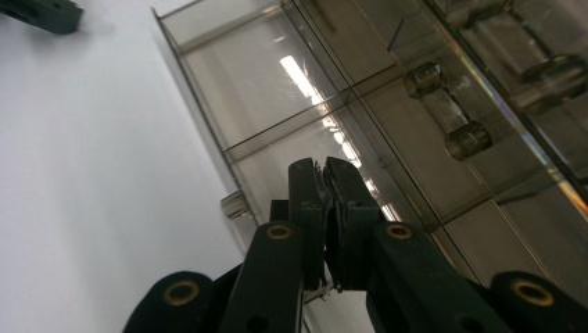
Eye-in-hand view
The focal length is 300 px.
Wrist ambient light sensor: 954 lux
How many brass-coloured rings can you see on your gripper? There are four brass-coloured rings on my gripper.
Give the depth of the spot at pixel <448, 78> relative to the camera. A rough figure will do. Approx. 0.10 metres.
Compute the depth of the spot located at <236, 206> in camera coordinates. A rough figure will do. Approx. 0.13 metres.
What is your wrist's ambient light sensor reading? The ambient light sensor reads 954 lux.
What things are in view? A clear divided container, a white surface, my dark gripper, a dark object in the corner
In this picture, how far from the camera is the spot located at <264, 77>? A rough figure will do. Approx. 0.16 metres.
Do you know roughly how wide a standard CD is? A standard CD is about 12 centimetres across.
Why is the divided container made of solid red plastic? It isn't red; it's clear and see-through.
